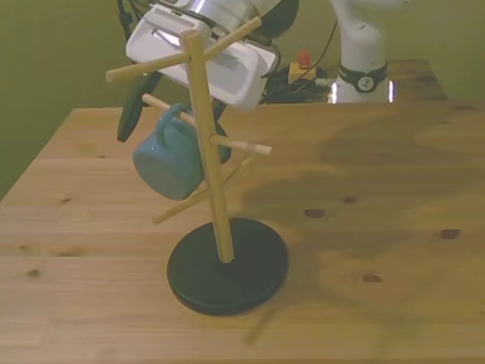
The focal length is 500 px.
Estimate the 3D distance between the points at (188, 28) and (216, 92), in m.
0.093
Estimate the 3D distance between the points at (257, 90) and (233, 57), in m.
0.049
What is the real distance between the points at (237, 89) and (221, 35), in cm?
7.7
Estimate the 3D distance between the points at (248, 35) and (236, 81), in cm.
6.7
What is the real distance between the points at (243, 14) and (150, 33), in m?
0.130
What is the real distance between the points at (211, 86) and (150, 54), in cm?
10.4
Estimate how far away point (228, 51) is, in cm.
59.9
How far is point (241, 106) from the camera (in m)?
0.585
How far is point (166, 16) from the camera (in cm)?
63.0
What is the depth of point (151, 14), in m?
0.641
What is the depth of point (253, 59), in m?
0.582
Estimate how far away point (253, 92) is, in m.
0.584
